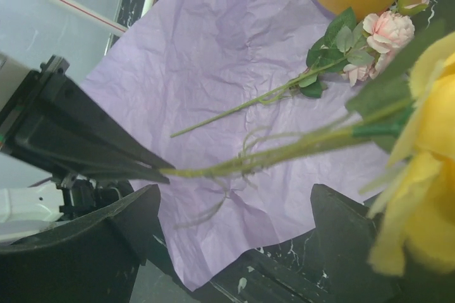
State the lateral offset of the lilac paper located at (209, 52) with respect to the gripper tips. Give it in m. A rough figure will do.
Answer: For the lilac paper located at (209, 52): 0.04 m to the left.
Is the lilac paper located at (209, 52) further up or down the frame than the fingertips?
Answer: In the frame, the lilac paper located at (209, 52) appears further up.
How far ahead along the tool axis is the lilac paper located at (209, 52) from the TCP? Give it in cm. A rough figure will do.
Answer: It's 42 cm.
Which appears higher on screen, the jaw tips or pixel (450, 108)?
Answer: In the photo, pixel (450, 108) appears higher than the jaw tips.
